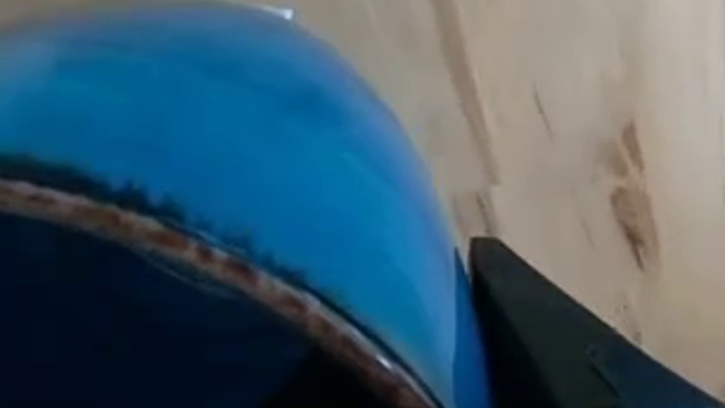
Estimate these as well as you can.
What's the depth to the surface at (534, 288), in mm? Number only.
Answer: 89
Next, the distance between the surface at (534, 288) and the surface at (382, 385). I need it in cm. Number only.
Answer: 3
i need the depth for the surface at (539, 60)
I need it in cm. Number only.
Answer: 22
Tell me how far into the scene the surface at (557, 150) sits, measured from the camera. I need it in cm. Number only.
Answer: 23
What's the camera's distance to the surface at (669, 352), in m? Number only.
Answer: 0.26
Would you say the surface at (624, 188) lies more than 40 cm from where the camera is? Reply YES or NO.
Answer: NO
